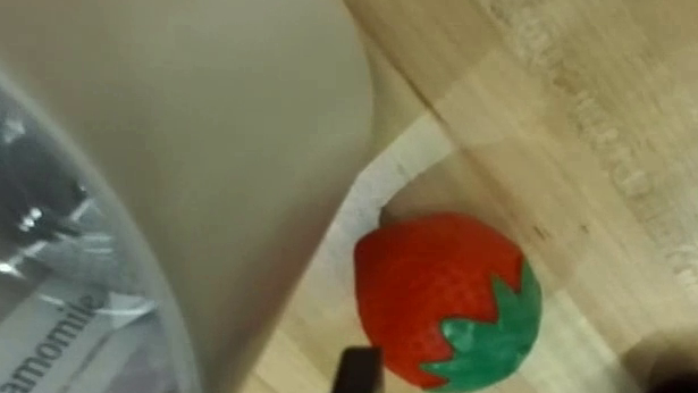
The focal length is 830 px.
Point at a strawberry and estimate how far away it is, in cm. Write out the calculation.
Pixel: (450, 298)
Endpoints: (362, 323), (537, 282)
Span in the image = √((537 - 362)² + (323 - 282)²) = 180 px
Real span ≈ 4.3 cm
Depth = focal length × real span / span in the image = 830 × 4.3 / 180 = 19.8 cm
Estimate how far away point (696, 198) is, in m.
0.20
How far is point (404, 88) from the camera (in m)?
0.21
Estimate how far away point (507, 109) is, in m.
0.20
